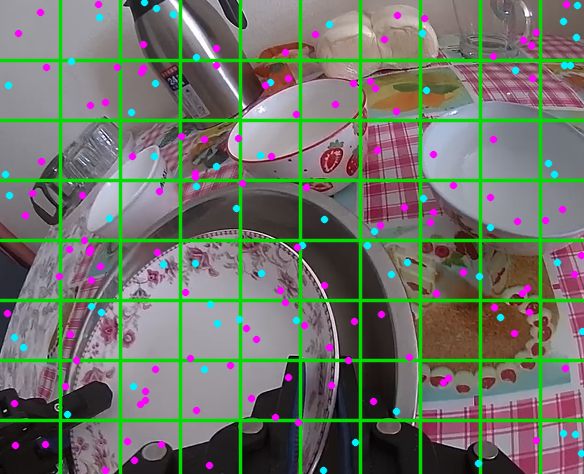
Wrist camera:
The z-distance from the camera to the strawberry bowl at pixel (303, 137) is 28cm.
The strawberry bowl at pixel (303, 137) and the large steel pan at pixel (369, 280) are 20cm apart.
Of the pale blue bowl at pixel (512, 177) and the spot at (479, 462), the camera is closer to the spot at (479, 462).
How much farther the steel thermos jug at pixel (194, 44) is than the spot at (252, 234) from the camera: 19cm.
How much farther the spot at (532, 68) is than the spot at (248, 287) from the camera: 9cm.
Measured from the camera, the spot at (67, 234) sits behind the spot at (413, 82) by 21cm.
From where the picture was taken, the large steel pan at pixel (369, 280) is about 12cm away.
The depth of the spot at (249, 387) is 14cm.
